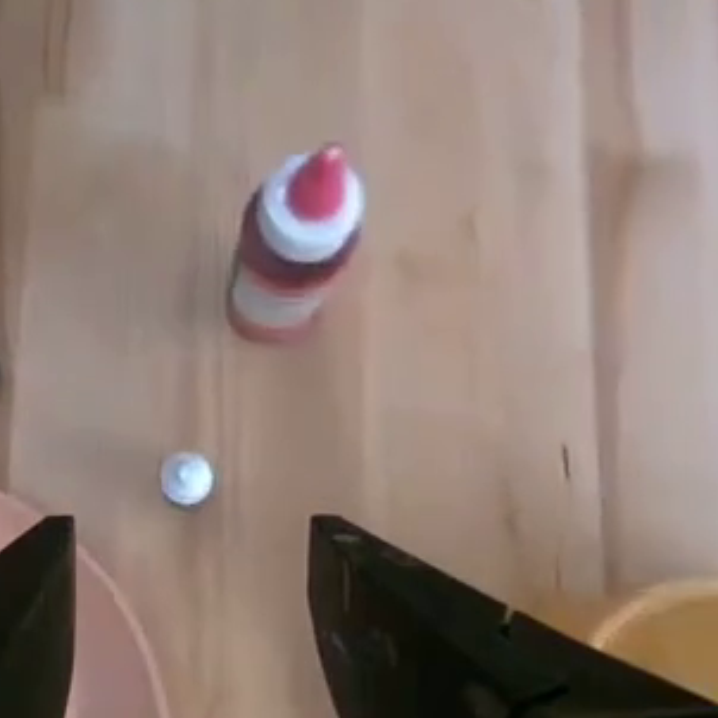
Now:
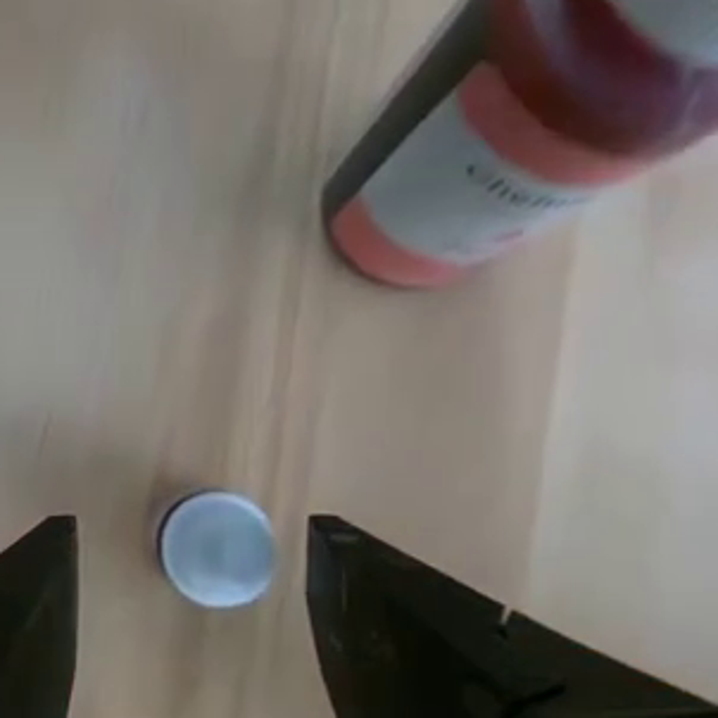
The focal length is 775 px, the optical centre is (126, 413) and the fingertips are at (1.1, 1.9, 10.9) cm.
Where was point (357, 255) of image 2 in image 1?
[246, 329]
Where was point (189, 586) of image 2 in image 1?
[175, 494]
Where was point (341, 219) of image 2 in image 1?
[231, 312]
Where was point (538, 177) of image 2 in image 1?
[294, 287]
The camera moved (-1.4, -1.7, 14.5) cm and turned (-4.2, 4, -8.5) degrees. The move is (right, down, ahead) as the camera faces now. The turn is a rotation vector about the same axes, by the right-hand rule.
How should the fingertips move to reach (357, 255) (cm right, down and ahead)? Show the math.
Match in image 1: (246, 329)
Lens distortion: small
Corrected for the turn = (246, 329) rotated by (4.2, -4, 8.5) degrees = (207, 287)
Disparity in x = 207 - 357 = -150 px
Pixels from centre = 207 - 126 = 81 px
Depth = (focal length × move right - pixels from centre × move ahead) / disparity = (775 × (-1.4) - 81 × 14.5) / (-150) = (-1085 - 1174.5) / (-150) = -2259.5 / (-150) = 15.1 cm
Right of the camera = (x - centre x) × depth / focal length = (357 - 126) × 15.1 / 775 = 4.5 cm
Down from the camera = (y - centre y) × depth / focal length = (255 - 413) × 15.1 / 775 = -3.1 cm
Offset = (right, down, depth) - fingertips = (4.5, -3.1, 15.1) - (1.1, 1.9, 10.9) = (3.4, -5.0, 4.2) cm
Is that point where the fingertips would close? no
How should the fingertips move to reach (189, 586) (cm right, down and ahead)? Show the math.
Match in image 1: (175, 494)
Lens distortion: small
Corrected for the turn = (175, 494) rotated by (4.2, -4, 8.5) degrees = (113, 439)
Disparity in y = 439 - 586 = -147 px
Pixels from centre = 439 - 413 = 26 px
Depth = (focal length × move down - pixels from centre × move ahead) / disparity = (775 × (-1.7) - 26 × 14.5) / (-147) = (-1317.5 - 377) / (-147) = -1694.5 / (-147) = 11.5 cm
Right of the camera = (x - centre x) × depth / focal length = (189 - 126) × 11.5 / 775 = 0.9 cm
Down from the camera = (y - centre y) × depth / focal length = (586 - 413) × 11.5 / 775 = 2.6 cm
Offset = (right, down, depth) - fingertips = (0.9, 2.6, 11.5) - (1.1, 1.9, 10.9) = (-0.2, 0.7, 0.6) cm
Is that point where the fingertips would close? yes
